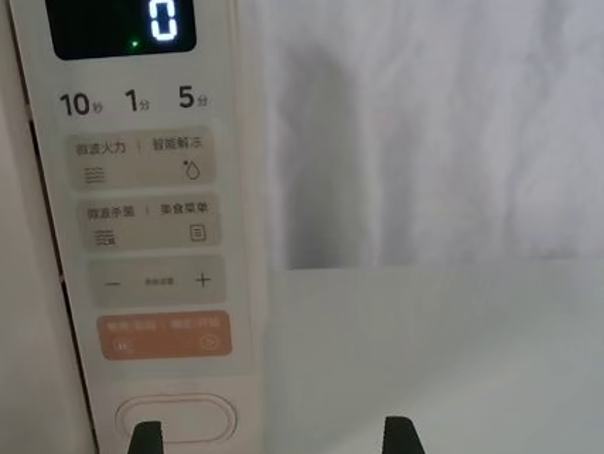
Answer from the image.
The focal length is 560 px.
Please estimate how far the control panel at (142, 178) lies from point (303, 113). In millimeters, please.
They're about 364 millimeters apart.

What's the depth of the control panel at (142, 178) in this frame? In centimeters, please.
Depth: 21.7 centimeters.

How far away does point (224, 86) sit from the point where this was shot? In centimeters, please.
About 20.9 centimeters from the camera.

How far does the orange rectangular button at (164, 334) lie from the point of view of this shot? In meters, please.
0.242 meters.

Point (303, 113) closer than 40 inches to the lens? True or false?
true

